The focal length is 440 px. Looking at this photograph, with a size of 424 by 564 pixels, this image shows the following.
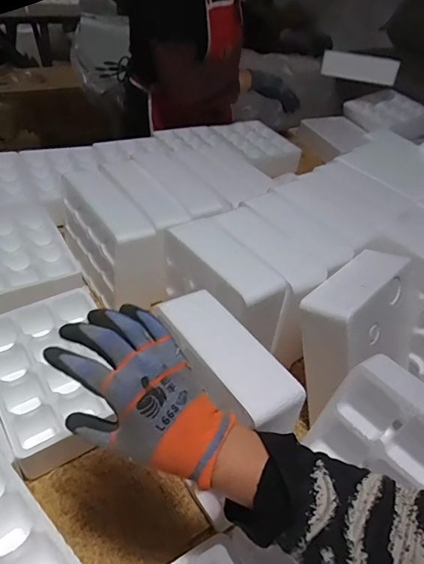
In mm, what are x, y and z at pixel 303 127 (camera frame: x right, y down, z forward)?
(298, -502, 1417)

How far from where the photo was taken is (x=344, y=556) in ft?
1.113

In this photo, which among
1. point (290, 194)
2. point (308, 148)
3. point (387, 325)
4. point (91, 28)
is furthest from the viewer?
point (91, 28)

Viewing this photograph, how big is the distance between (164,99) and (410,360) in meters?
0.986

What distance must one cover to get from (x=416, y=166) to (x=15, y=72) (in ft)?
6.605

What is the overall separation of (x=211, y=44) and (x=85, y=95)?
1082 mm

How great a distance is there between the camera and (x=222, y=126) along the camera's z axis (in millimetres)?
1314

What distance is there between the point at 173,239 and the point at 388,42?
2150mm

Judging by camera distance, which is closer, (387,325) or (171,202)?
(387,325)

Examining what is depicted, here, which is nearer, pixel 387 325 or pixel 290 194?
pixel 387 325

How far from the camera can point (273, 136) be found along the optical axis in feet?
4.155

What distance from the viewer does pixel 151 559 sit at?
522 millimetres

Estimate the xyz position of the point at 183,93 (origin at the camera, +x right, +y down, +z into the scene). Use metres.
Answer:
(-0.080, -0.540, 1.248)

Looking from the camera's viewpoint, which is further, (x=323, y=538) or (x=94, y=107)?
(x=94, y=107)

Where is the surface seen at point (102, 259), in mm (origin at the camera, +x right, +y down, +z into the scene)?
(-189, -39, 751)

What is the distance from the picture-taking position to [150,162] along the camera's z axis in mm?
872

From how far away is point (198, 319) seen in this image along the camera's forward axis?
0.480 m

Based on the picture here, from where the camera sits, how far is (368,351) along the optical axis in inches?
23.06

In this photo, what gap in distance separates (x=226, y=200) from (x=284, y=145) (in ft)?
1.726

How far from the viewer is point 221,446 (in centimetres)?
35.8

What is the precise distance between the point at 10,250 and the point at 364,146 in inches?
28.36

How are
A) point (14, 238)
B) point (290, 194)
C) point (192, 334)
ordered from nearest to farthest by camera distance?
point (192, 334)
point (290, 194)
point (14, 238)

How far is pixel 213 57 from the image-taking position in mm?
1194
